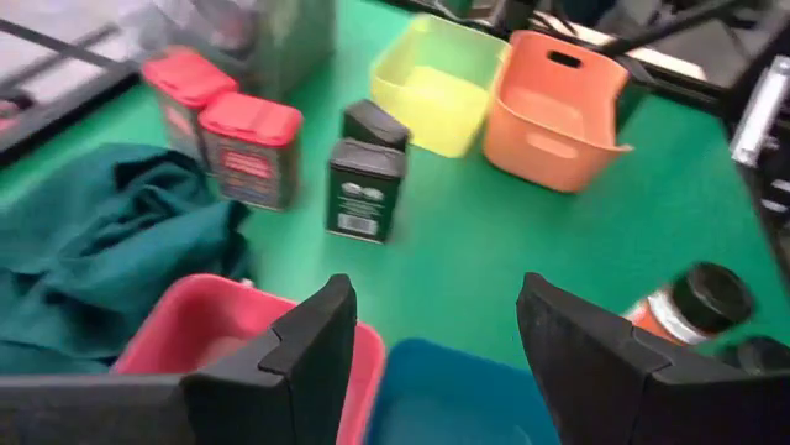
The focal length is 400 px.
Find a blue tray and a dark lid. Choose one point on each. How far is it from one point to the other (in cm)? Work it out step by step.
Blue tray: at (457, 399), depth ≈ 27.2 cm
Dark lid: at (711, 296), depth ≈ 24.7 cm
Offset in the image plane ≈ 17.3 cm
Depth offset = 27.2 − 24.7 = 2.5 cm
Straight-line distance = √(offset in the image plane² + depth offset²) = √(17.3² + 2.5²) = 17.5 cm
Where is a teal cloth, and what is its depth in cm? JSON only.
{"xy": [121, 226], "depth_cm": 27.9}
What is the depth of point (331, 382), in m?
0.079
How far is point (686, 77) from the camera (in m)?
0.660
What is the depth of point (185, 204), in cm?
29.4
